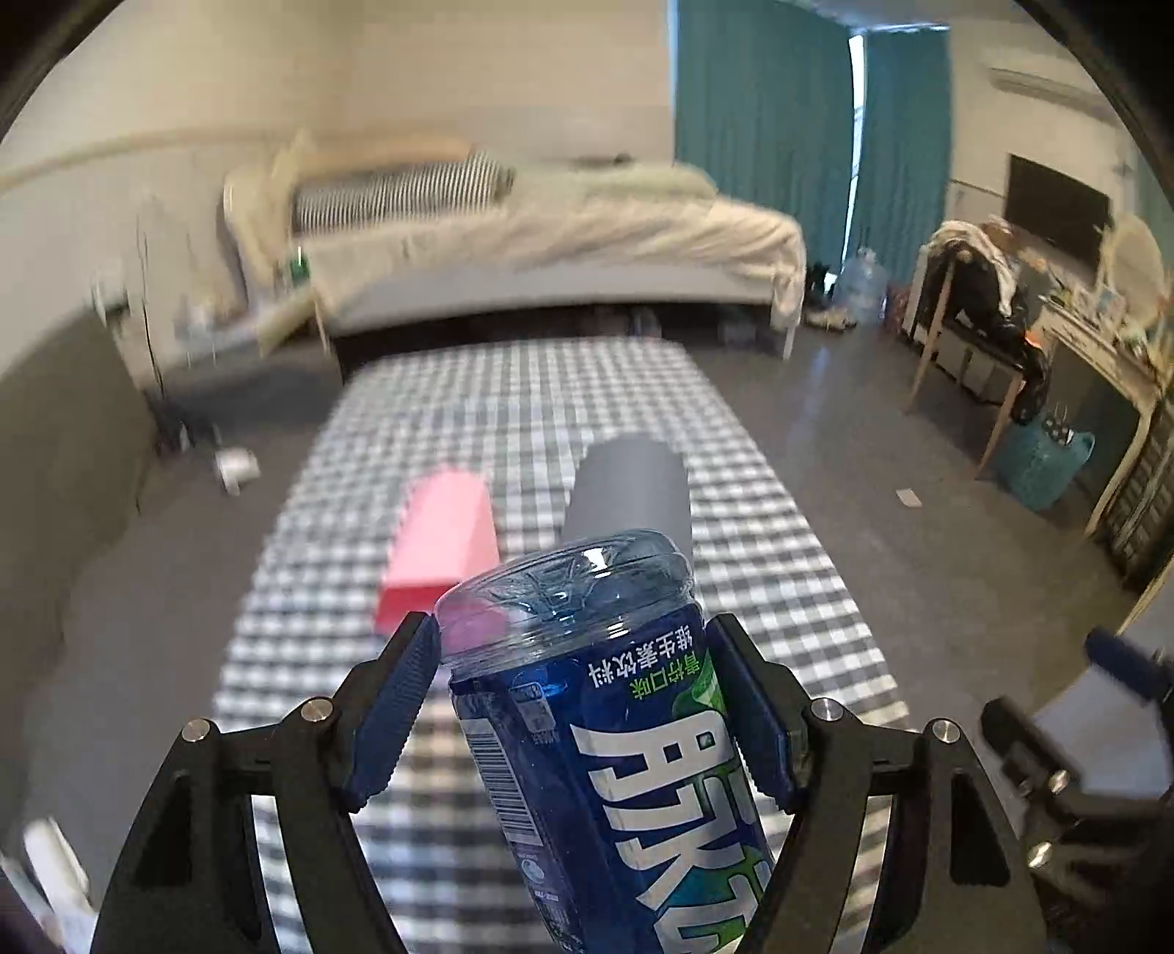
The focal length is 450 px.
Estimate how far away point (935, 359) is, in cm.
183.0
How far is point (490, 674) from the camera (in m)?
0.087
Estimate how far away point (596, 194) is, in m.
1.639
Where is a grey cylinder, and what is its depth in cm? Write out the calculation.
Location: (629, 481)
Endpoints: (574, 483), (689, 504)
Size in pixels = √((689 - 574)² + (504 - 483)²) = 117 px
Real size ≈ 6.3 cm
Distance = focal length · real size / size in pixels = 450 · 6.3 / 117 = 24.2 cm
